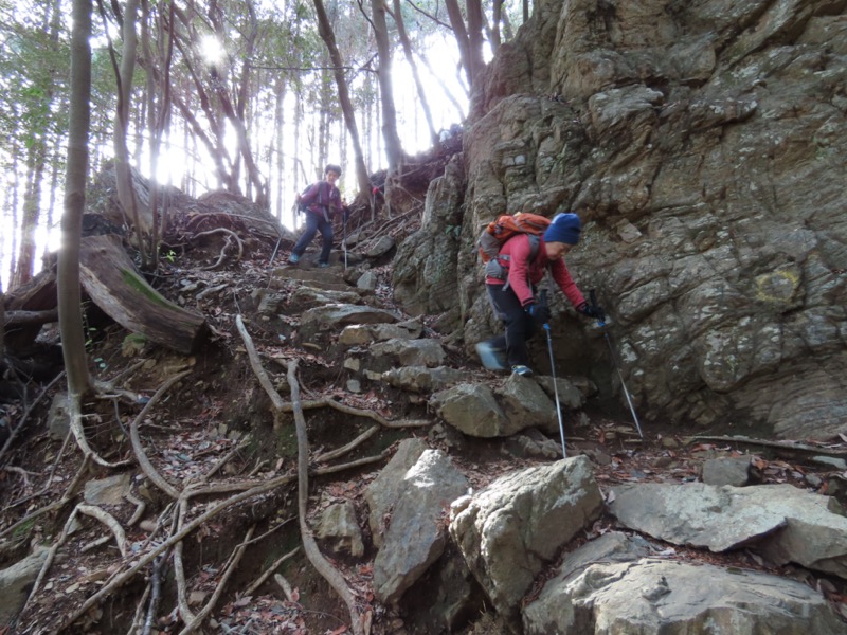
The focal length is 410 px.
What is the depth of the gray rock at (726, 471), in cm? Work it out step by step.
Endpoints: (701, 472), (750, 471)
Physical span ≈ 39.4 cm
Span in pixels = √((750 - 701)² + (472 - 471)²) = 49 px
Distance from the camera = focal length × physical span / span in pixels = 410 × 39.4 / 49 = 329.7 cm
